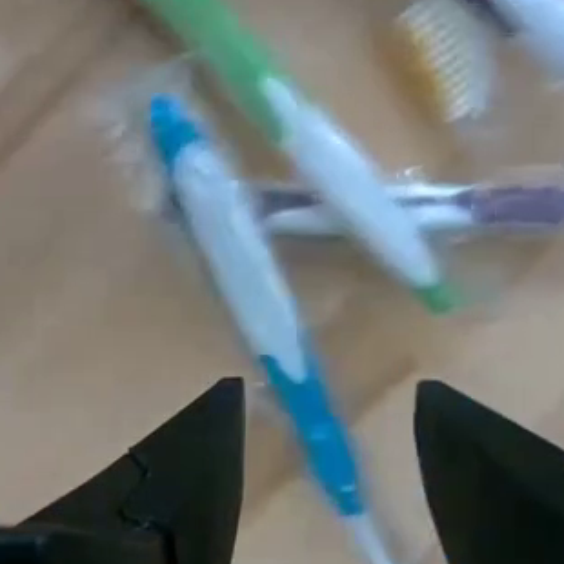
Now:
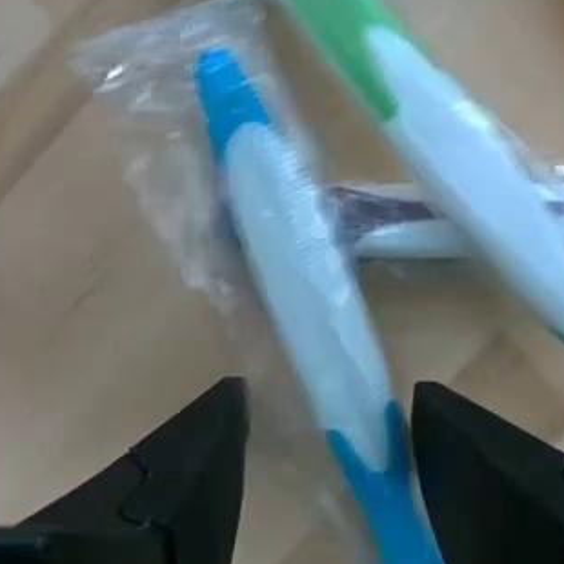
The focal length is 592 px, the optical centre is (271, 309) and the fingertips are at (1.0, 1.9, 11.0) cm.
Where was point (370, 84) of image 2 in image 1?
[266, 116]
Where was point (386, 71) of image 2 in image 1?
[277, 108]
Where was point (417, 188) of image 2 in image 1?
[305, 187]
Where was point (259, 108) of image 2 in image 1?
[195, 132]
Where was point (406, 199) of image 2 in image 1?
[296, 193]
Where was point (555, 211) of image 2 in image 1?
[401, 205]
